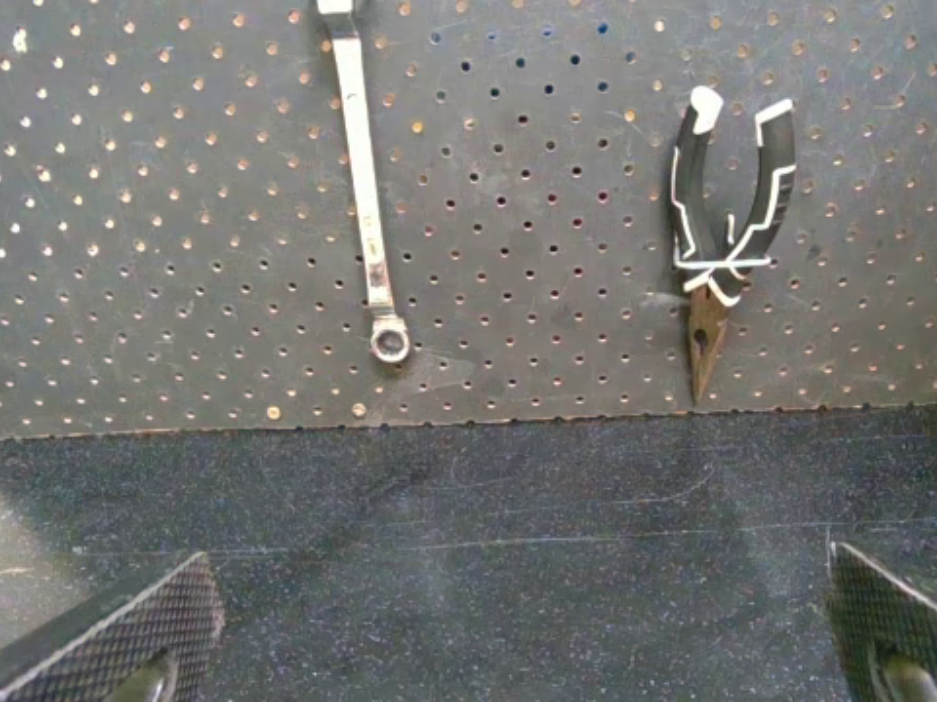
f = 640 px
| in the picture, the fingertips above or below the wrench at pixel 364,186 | below |
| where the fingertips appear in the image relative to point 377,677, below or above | above |
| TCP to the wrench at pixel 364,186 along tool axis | 23.8 cm |
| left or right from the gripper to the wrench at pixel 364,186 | left |
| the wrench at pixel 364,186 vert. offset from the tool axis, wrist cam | up: 0.9 cm |
